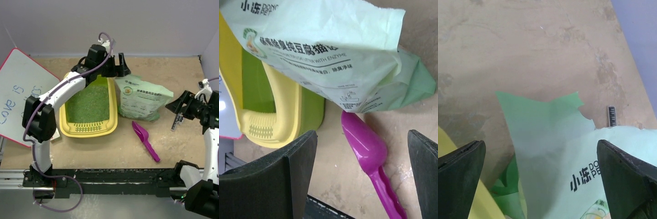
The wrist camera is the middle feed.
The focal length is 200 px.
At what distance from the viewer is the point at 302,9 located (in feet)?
0.593

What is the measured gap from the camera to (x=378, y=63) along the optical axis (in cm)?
17.7

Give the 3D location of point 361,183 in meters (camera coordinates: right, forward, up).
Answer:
(0.066, 0.390, -0.149)

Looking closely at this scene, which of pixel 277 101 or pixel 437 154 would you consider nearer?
pixel 437 154

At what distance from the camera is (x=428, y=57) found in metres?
0.291

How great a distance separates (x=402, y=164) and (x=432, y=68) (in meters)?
0.168

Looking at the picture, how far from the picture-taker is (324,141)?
0.470m

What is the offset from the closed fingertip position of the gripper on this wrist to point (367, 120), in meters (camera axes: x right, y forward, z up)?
(0.051, 0.231, -0.003)

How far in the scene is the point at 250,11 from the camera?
10.59 inches

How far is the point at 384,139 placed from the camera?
34.9 cm

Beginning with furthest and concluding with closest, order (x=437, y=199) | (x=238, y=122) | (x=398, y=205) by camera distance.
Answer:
(x=238, y=122) > (x=398, y=205) > (x=437, y=199)

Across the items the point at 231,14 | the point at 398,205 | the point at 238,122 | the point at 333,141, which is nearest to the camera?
the point at 231,14

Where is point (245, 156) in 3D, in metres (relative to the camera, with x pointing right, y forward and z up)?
(-0.301, 0.789, -0.171)

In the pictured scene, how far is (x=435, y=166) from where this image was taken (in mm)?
84

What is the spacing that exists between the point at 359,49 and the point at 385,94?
11.6 cm

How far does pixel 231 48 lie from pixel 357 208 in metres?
0.497

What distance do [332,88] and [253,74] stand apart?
43.7 centimetres

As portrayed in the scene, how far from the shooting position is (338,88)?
217 mm

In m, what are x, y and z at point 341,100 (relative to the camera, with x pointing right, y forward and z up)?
(0.016, 0.240, 0.011)

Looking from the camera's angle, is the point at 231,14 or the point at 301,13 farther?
the point at 231,14

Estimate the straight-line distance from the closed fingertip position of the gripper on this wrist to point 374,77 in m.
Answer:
0.071

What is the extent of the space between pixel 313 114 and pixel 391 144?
175mm

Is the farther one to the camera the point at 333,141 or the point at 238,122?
the point at 238,122

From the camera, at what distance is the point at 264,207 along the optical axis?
0.076m

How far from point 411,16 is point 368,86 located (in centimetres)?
19.5

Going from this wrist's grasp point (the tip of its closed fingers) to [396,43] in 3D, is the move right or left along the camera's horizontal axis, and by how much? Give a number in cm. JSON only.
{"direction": "right", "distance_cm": 2.2}

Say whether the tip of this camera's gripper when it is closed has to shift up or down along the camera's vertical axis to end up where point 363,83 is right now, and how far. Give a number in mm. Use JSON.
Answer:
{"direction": "up", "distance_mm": 45}
